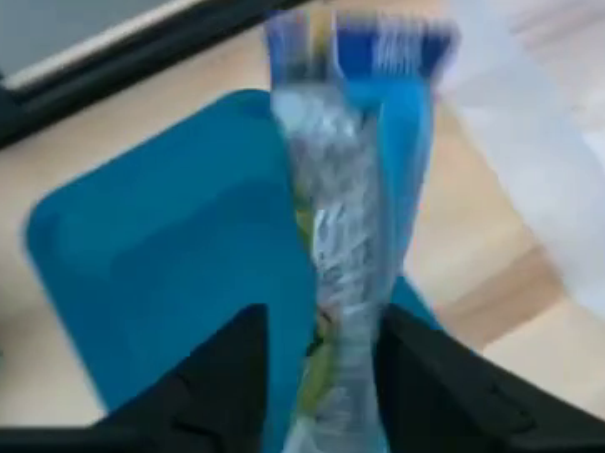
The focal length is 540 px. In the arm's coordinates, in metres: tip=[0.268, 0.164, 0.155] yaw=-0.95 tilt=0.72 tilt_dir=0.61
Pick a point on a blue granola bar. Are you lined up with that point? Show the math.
Blue granola bar: pixel (340, 247)
Going straight down, the gripper lands at: (324, 329)
Offset right in the picture ≈ 0.003 m
Offset up in the picture ≈ 0.010 m
Picture right, in the arm's axes = (cos(yaw), sin(yaw)) = (cos(-0.95), sin(-0.95)) = (0.582, -0.813)
Picture up, in the arm's axes = (-sin(yaw), cos(yaw)) = (0.813, 0.582)
Move = offset right * picture right + offset up * picture up = 0.003 * (0.582, -0.813) + 0.010 * (0.813, 0.582) = (0.010, 0.003) m
New position = tip + move = (0.268, 0.164) + (0.010, 0.003) = (0.278, 0.167) m
Distance to move = sqrt(0.010^2 + 0.003^2) = 0.010 m
Lined up (within 0.02 m)? 0.010 < 0.02, so yes
